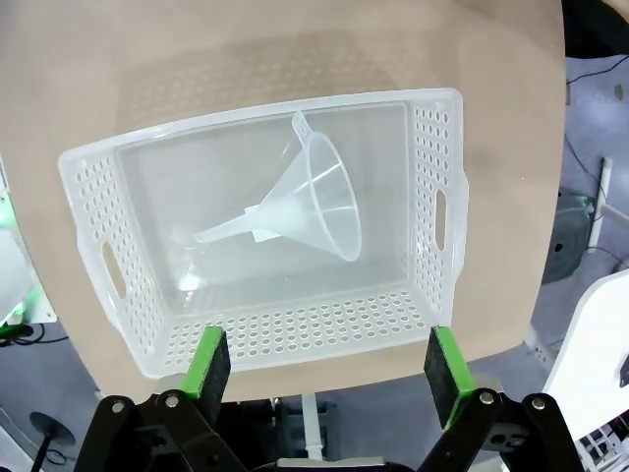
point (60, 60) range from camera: 23 cm
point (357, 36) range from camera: 26 cm
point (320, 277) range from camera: 35 cm
